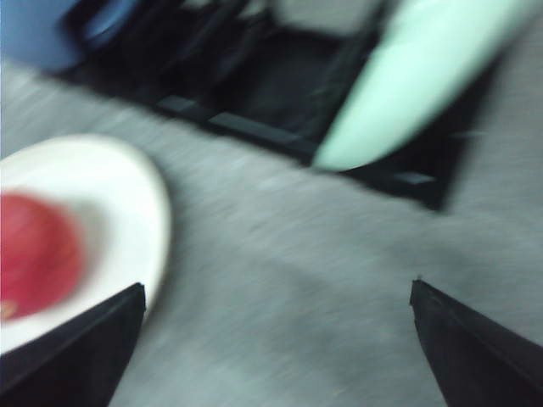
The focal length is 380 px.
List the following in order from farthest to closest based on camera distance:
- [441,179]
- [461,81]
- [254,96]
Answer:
[254,96] > [441,179] > [461,81]

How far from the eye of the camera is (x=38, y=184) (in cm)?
31.0

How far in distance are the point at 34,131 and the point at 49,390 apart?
0.348m

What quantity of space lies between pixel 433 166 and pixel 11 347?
0.288m

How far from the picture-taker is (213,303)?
0.786 ft

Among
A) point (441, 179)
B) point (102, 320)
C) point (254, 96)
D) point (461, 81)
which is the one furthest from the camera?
point (254, 96)

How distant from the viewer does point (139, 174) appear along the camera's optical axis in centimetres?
27.9

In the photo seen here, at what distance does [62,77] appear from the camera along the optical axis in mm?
355

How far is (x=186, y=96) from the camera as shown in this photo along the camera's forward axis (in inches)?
12.09

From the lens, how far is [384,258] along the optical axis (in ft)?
0.761

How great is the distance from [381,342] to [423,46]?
0.511 feet

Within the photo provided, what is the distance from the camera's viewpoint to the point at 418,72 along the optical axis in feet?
0.412

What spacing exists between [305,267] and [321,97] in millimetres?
102

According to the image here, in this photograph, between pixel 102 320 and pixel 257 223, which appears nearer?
pixel 102 320

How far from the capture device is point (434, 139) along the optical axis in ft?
0.682

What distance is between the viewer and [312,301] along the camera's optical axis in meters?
0.228

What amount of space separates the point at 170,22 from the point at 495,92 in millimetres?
240

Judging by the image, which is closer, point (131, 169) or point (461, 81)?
point (461, 81)

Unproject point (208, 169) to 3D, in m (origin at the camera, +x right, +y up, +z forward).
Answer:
(-0.054, 0.025, 0.290)

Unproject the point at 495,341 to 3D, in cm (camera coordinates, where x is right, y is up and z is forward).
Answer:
(4.4, -2.8, 7.8)

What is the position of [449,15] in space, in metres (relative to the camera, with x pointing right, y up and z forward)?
(0.049, 0.054, 0.112)

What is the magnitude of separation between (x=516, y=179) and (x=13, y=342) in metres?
0.339

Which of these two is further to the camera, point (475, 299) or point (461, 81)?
point (475, 299)
